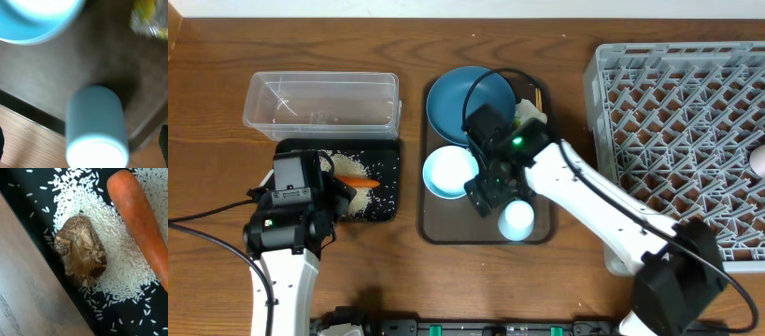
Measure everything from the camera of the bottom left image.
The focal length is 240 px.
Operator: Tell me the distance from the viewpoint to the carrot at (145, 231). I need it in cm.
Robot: Approx. 21.9 centimetres.
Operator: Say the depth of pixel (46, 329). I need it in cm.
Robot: Approx. 23.0 centimetres.
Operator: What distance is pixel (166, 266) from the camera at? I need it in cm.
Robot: Approx. 22.3 centimetres.
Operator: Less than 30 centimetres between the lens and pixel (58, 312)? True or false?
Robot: True.
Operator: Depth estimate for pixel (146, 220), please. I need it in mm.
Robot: Approx. 217 millimetres.
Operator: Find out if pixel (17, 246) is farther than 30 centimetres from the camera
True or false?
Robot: False.
